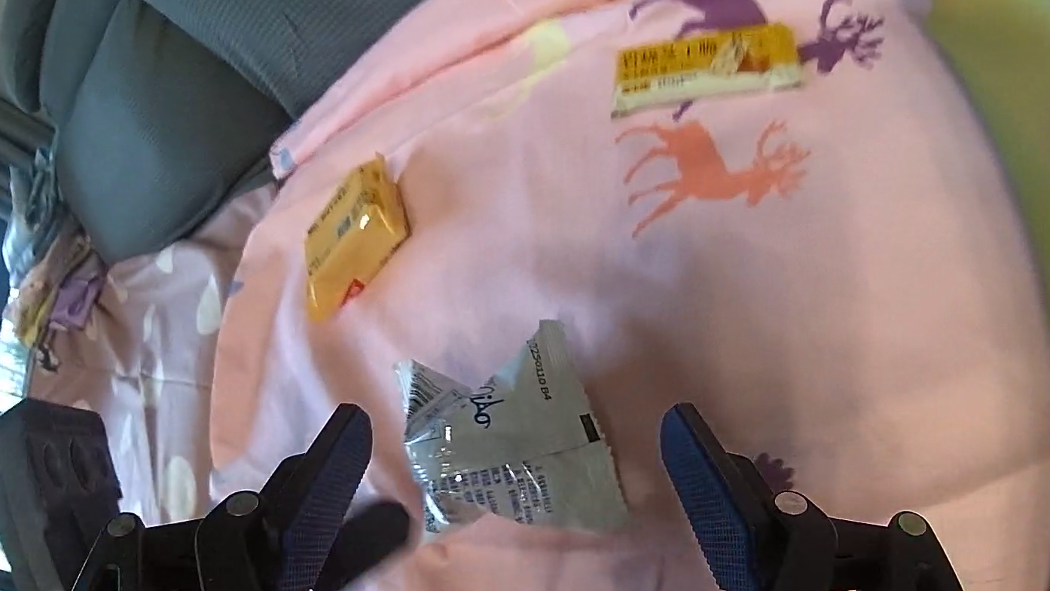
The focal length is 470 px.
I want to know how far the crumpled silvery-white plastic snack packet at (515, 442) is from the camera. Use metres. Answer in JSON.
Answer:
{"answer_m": 0.138}
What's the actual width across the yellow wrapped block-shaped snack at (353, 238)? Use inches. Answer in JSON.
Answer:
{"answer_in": 3.4}
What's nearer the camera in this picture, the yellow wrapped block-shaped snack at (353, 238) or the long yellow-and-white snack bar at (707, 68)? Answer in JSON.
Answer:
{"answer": "long yellow-and-white snack bar"}
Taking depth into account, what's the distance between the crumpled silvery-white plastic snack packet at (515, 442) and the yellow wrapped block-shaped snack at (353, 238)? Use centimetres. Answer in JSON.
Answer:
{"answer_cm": 16.4}
